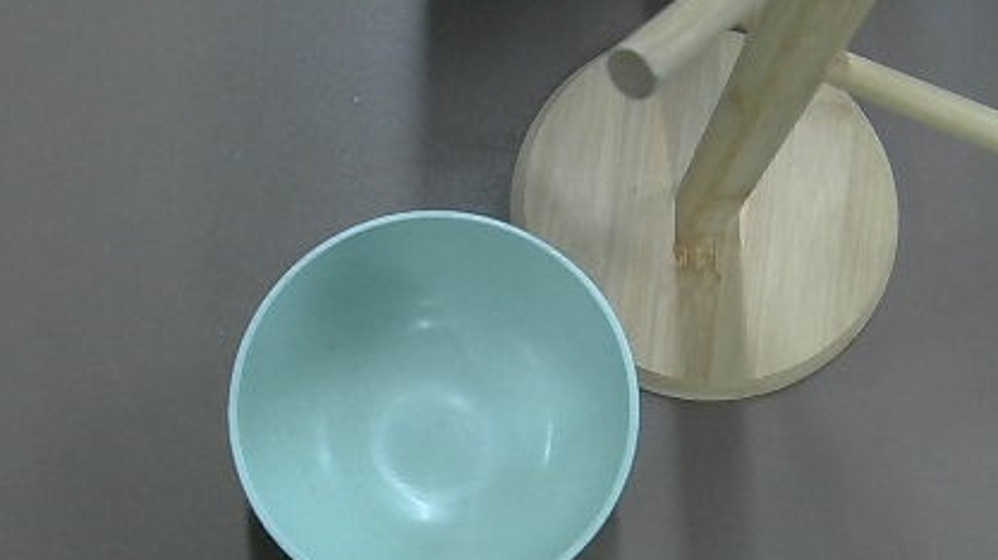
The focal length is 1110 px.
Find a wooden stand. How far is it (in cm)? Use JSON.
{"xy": [714, 183], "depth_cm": 37.8}
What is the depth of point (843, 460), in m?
0.42
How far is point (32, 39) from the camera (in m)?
0.45
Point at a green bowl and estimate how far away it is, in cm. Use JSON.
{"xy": [431, 398], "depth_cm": 41.2}
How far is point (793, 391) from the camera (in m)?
0.42
